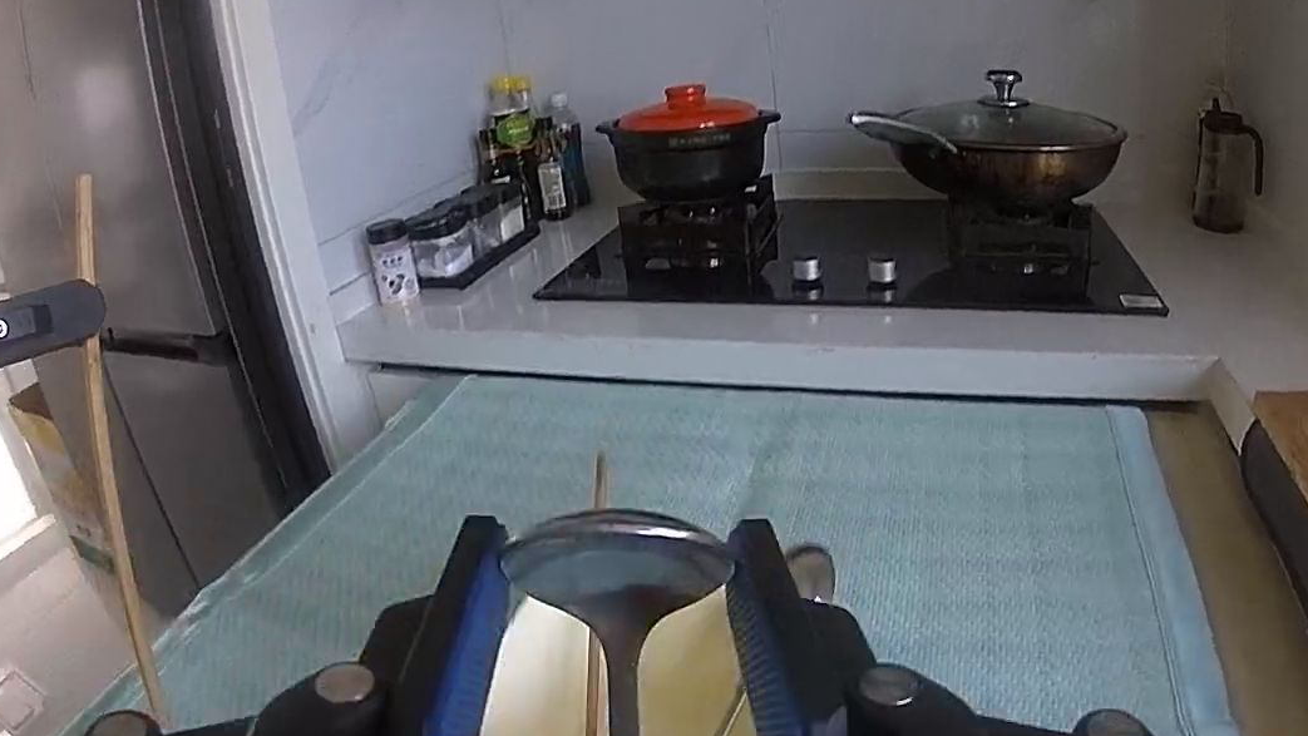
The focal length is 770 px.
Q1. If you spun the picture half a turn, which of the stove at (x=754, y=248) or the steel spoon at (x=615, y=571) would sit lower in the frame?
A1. the stove

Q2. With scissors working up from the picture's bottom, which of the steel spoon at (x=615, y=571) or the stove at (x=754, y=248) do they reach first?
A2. the steel spoon

